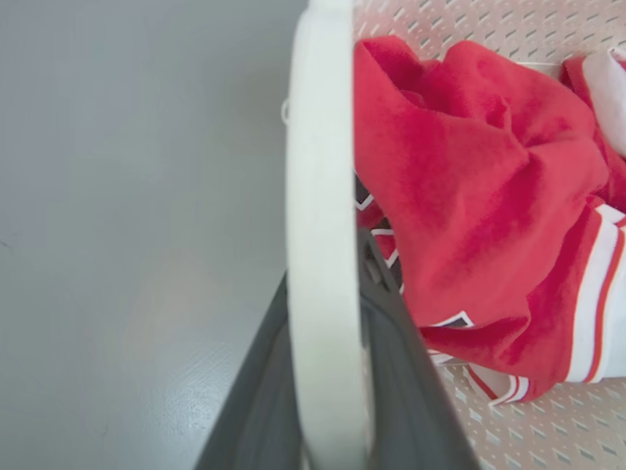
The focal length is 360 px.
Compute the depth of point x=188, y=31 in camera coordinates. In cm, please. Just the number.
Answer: 21.9
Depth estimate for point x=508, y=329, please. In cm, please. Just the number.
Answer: 15.4
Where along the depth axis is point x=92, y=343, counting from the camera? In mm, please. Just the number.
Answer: 222
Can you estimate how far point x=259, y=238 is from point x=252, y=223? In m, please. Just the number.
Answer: 0.011
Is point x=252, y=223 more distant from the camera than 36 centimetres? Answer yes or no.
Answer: no
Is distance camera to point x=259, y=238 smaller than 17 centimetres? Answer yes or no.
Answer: no
